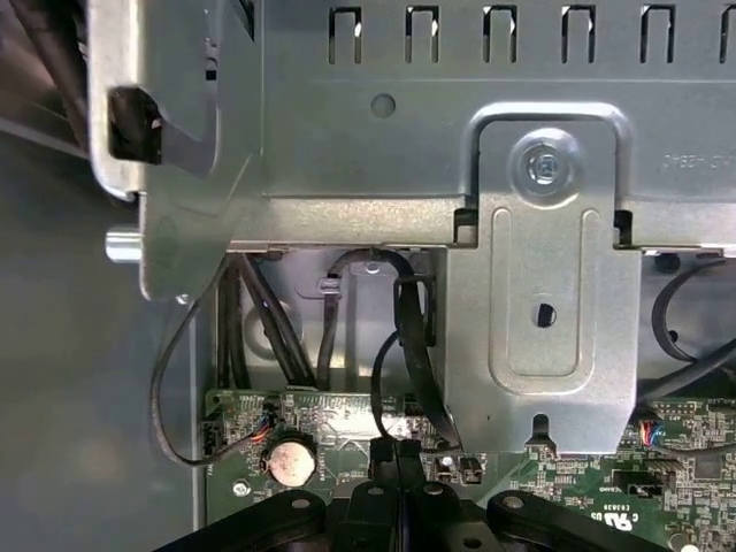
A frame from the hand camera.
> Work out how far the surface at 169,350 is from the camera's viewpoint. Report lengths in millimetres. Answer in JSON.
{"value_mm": 166}
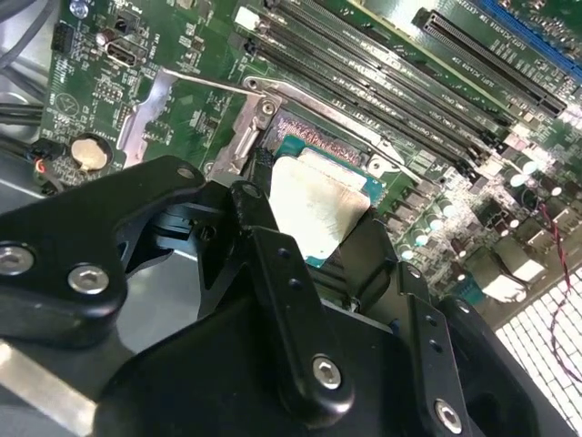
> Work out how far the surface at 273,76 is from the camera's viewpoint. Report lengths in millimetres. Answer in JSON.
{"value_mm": 186}
